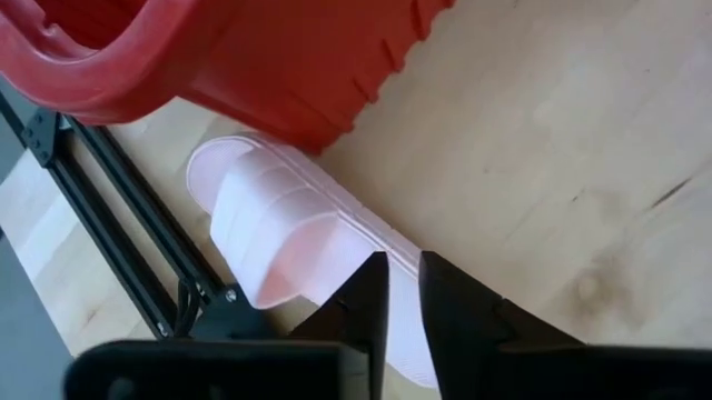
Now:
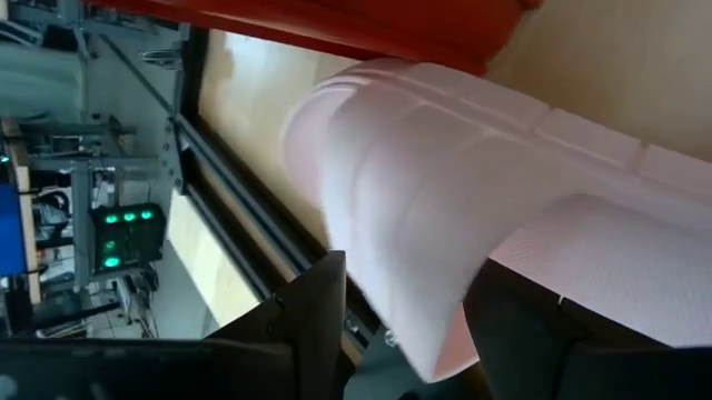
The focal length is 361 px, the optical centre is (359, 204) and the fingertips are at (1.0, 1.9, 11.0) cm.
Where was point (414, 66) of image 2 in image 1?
[282, 145]
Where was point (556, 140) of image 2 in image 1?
[329, 197]
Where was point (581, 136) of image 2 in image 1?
[339, 198]
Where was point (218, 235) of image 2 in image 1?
[83, 213]
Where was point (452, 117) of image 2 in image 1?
[294, 178]
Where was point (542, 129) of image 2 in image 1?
[329, 190]
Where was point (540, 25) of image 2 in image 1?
[348, 141]
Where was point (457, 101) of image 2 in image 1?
[298, 172]
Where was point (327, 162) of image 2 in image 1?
[227, 181]
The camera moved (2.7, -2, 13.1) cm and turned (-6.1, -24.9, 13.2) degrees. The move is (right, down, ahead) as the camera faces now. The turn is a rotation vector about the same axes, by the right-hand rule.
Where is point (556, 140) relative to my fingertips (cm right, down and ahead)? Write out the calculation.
Match in image 1: (329, 197)
Lens distortion: small
Corrected for the turn = (329, 197) rotated by (6.1, 24.9, -13.2) degrees = (485, 145)
Shift in x = 485 − 556 = -71 px
Pixels from centre = 485 − 359 = 126 px
Depth = (focal length × move right − pixels from centre × move ahead) / shift = (361 × 2.7 − 126 × 13.1) / (-71) = (974.7 − 1650.6) / (-71) = -675.9 / (-71) = 9.5 cm
Right of the camera = (x − centre x) × depth / focal length = (556 − 359) × 9.5 / 361 = 5.2 cm
Down from the camera = (y − centre y) × depth / focal length = (140 − 204) × 9.5 / 361 = -1.7 cm
Offset = (right, down, depth) − fingertips = (5.2, -1.7, 9.5) − (1.0, 1.9, 11.0) = (4.2, -3.6, -1.5) cm
Between the fingers? no
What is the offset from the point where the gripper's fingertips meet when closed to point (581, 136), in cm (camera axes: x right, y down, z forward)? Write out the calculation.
Match in image 1: (339, 198)
Lens distortion: small
Corrected for the turn = (339, 198) rotated by (6.1, 24.9, -13.2) degrees = (496, 143)
Shift in x = 496 − 581 = -85 px
Pixels from centre = 496 − 359 = 137 px
Depth = (focal length × move right − pixels from centre × move ahead) / shift = (361 × 2.7 − 137 × 13.1) / (-85) = (974.7 − 1794.7) / (-85) = -820 / (-85) = 9.6 cm
Right of the camera = (x − centre x) × depth / focal length = (581 − 359) × 9.6 / 361 = 5.9 cm
Down from the camera = (y − centre y) × depth / focal length = (136 − 204) × 9.6 / 361 = -1.8 cm
Offset = (right, down, depth) − fingertips = (5.9, -1.8, 9.6) − (1.0, 1.9, 11.0) = (4.9, -3.7, -1.4) cm
Between the fingers? no
